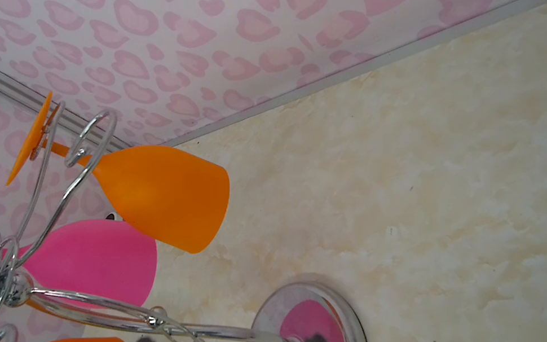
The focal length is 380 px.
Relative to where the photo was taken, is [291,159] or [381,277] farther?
[291,159]

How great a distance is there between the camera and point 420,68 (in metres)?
0.480

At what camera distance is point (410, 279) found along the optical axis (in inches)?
15.58

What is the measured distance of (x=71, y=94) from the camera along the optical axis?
2.523 feet

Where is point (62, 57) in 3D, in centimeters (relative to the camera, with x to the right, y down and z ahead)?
(-40.5, -20.3, 66.5)

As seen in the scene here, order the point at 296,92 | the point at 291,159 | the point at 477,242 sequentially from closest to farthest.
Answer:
1. the point at 477,242
2. the point at 291,159
3. the point at 296,92

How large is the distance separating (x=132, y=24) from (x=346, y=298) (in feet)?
1.568

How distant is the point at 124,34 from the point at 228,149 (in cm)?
25.5

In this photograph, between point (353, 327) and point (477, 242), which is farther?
point (353, 327)

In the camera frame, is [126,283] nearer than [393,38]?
Yes

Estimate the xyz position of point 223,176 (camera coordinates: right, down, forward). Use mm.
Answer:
(-47, 4, 340)

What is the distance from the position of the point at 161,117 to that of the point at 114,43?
21.1 centimetres

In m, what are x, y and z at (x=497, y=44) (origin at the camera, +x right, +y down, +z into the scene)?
(0.235, -0.128, 0.431)

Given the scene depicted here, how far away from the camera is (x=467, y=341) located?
348 millimetres

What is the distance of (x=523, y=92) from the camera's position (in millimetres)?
397

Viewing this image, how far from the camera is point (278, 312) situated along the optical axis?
1.486 feet

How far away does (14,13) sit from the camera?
577 millimetres

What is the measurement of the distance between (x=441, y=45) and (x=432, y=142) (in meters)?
0.121

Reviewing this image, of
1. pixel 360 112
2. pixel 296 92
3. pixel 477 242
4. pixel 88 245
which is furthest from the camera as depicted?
pixel 296 92

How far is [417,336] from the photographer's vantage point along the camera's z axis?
1.223 feet

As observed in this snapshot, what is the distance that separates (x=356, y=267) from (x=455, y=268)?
9.8cm

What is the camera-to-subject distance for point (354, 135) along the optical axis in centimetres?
50.5

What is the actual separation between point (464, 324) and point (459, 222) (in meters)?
0.084
